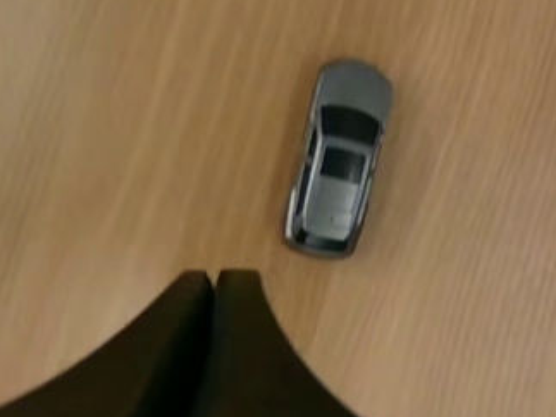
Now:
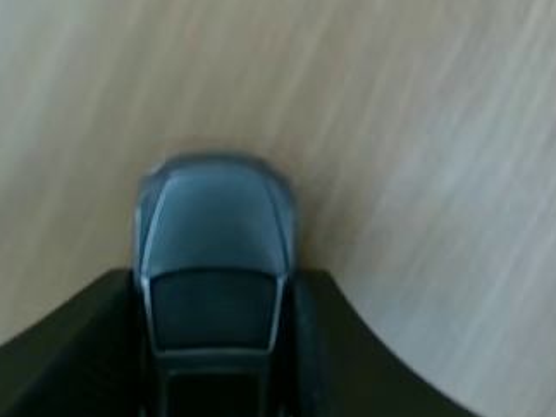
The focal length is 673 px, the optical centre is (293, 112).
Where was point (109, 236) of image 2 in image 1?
[254, 101]
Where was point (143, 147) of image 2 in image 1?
[267, 49]
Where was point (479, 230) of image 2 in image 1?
[458, 73]
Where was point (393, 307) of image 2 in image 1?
[417, 123]
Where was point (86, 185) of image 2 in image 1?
[239, 73]
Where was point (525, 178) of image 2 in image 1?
[479, 40]
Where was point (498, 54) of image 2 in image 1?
out of view
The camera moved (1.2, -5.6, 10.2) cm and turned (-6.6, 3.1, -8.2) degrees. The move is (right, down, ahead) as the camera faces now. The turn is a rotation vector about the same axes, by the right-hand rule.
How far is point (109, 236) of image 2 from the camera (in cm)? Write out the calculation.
Same point in image 1: (254, 101)
Lens distortion: small
Without the rotation = (254, 101) rotated by (6.6, -3.1, 8.2) degrees = (224, 15)
Disparity in y = 15 − 236 = -221 px
Pixels from centre = 15 − 112 = -97 px
Depth = (focal length × move down − pixels from centre × move ahead) ÷ disparity = (673 × (-5.6) − (-97) × 10.2) ÷ (-221) = (-3768.8 − (-989.4)) ÷ (-221) = -2779.4 ÷ (-221) = 12.6 cm
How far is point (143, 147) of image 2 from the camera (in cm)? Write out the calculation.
Same point in image 1: (267, 49)
Lens distortion: small
Without the rotation = (267, 49) rotated by (6.6, -3.1, 8.2) degrees = (245, -36)
Disparity in y = -36 − 147 = -183 px
Pixels from centre = -36 − 112 = -148 px
Depth = (focal length × move down − pixels from centre × move ahead) ÷ disparity = (673 × (-5.6) − (-148) × 10.2) ÷ (-183) = (-3768.8 − (-1509.6)) ÷ (-183) = -2259.2 ÷ (-183) = 12.3 cm
